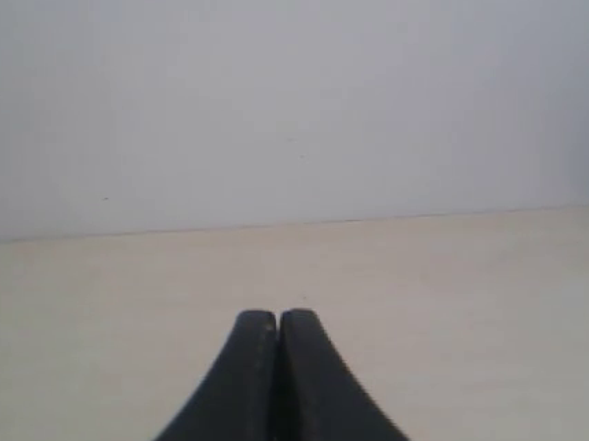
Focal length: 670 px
Can you see whether the spot at (462, 114) or the spot at (537, 312) is farther from the camera? Reply in plain English.
=> The spot at (462, 114) is further.
Please tell me the depth of the spot at (11, 408) as seen from the camera. Reply in plain English.
=> Its depth is about 48.9 cm.
What depth would a depth sensor at the camera report for the spot at (195, 89)? Reply in plain English.
=> 66.1 cm from the camera.
Please compute the straight-line distance between the spot at (39, 61) and the spot at (530, 21). Reply in plain English.
=> Approximately 47.4 cm.
